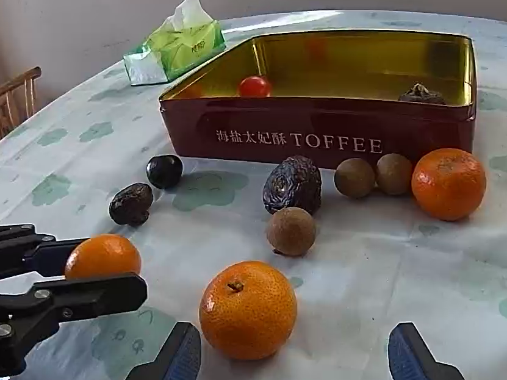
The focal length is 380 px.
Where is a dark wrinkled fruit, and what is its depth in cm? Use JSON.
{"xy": [294, 183], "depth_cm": 20.1}
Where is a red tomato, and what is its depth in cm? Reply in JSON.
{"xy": [253, 86], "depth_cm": 32.6}
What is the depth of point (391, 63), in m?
0.34
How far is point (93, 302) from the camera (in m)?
0.14
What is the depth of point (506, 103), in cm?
28.4
